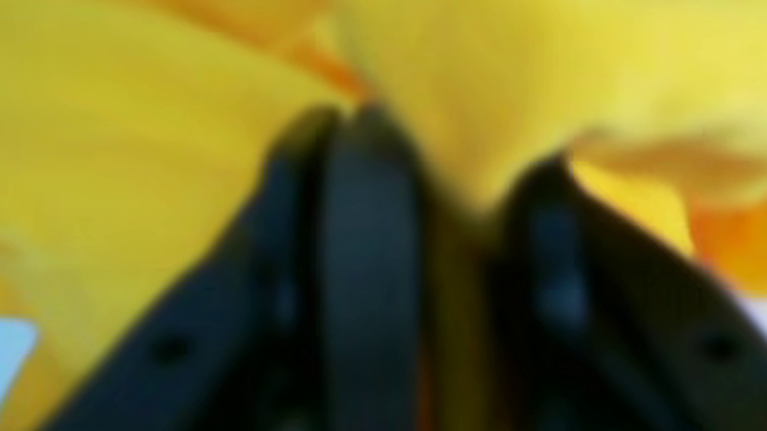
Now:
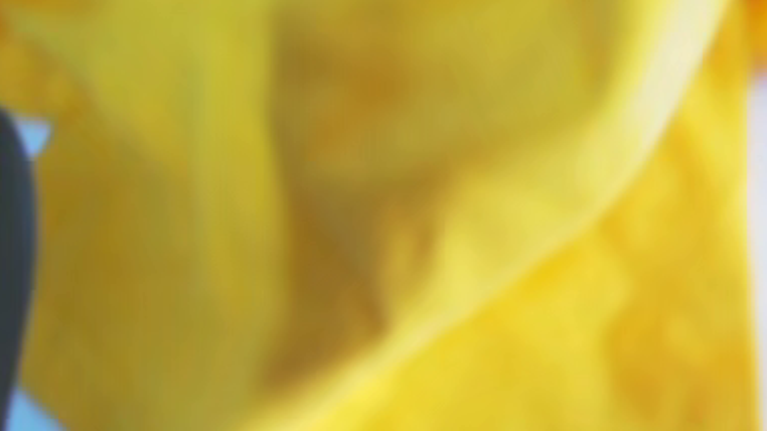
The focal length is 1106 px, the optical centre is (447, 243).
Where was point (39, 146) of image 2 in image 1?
[23, 349]
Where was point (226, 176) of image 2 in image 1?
hidden
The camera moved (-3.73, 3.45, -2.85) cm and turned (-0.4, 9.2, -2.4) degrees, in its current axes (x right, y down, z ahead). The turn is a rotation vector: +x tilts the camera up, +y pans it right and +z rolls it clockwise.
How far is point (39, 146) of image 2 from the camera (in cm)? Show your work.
In image 1: (23, 349)
Lens distortion: small
Without the rotation = (23, 349) rotated by (0.4, -9.2, 2.4) degrees = (-200, 326)
Parallax in x = -200 - 39 = -239 px
Pixels from centre = -200 - 447 = -647 px
Depth = (focal length * move right - pixels from centre * move ahead) / parallax = (1106 * (-3.73) - (-647) * (-2.85)) / (-239) = (-4125.38 - 1843.95) / (-239) = -5969.33 / (-239) = 25.0 cm
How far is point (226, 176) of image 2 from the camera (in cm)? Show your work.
In image 1: hidden, so can't triangulate
Depth ~ 22.5 cm
